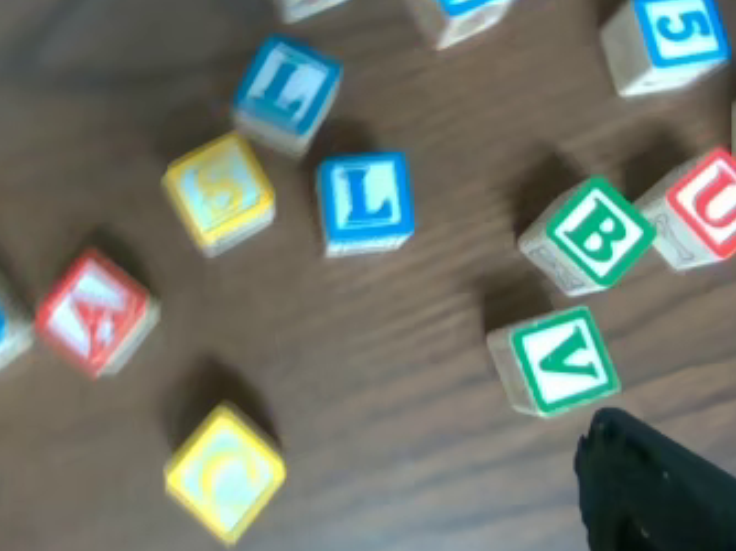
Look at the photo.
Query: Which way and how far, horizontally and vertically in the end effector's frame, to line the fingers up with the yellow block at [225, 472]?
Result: 16 mm left / 110 mm down.
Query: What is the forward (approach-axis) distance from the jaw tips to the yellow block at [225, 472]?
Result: Approximately 98 mm.
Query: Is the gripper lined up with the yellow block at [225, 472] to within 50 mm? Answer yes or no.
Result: No.
